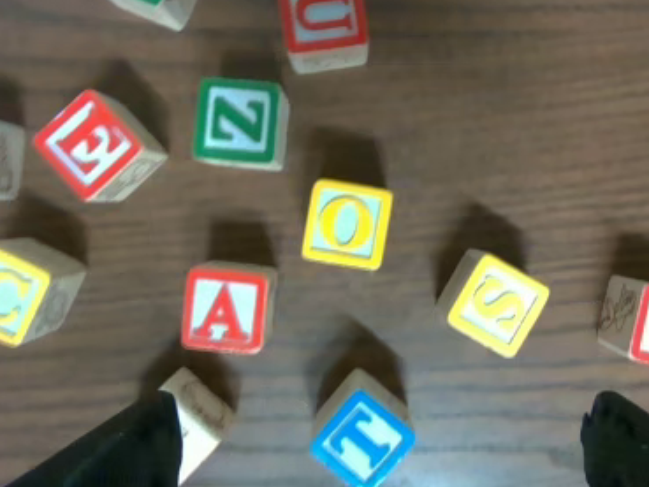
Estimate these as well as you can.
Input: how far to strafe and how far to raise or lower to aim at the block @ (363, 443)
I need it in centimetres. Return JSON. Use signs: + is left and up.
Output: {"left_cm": 0.5, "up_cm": -9.4}
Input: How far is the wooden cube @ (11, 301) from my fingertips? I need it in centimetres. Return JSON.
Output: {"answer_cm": 17.0}
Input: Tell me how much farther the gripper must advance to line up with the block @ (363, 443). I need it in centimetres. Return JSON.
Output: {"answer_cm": 8.3}
